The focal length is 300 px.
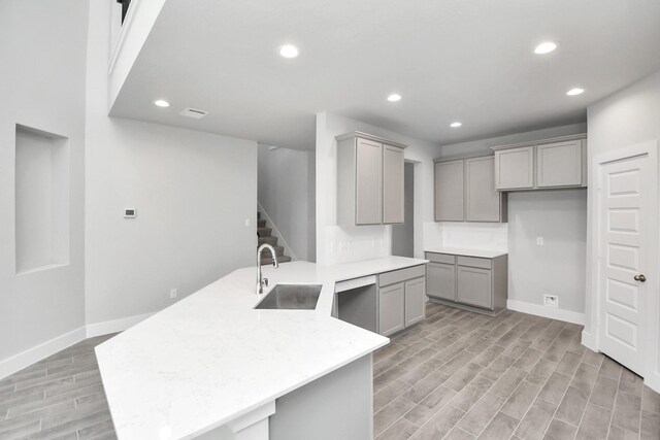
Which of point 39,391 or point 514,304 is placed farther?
point 514,304

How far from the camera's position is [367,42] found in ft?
6.82

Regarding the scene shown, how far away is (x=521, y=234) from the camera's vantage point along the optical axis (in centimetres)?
455

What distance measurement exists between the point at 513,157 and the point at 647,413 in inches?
120

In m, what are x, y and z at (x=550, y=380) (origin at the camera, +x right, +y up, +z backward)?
(1.93, -1.41, -2.66)

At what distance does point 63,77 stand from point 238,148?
207 centimetres

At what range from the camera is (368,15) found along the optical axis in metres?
1.80

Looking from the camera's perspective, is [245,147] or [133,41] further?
[245,147]

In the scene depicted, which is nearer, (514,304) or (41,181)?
(41,181)

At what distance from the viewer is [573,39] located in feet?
6.79

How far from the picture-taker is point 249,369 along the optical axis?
1.17 m

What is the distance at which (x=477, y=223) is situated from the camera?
4984mm

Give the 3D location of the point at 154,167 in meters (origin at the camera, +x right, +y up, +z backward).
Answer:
(-2.28, 0.68, -3.92)

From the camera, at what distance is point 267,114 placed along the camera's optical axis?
11.6ft

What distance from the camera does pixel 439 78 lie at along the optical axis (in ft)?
8.71

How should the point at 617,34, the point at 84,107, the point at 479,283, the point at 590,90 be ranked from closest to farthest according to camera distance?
the point at 617,34 → the point at 590,90 → the point at 84,107 → the point at 479,283

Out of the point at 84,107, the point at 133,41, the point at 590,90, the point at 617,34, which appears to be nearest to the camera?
the point at 617,34

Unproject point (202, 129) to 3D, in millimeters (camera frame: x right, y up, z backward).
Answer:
(-1752, 1248, -4164)

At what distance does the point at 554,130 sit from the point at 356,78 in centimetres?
329

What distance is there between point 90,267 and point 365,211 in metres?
3.29

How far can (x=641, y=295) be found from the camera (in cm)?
272

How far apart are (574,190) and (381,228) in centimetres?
262

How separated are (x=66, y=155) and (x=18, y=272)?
1285 mm
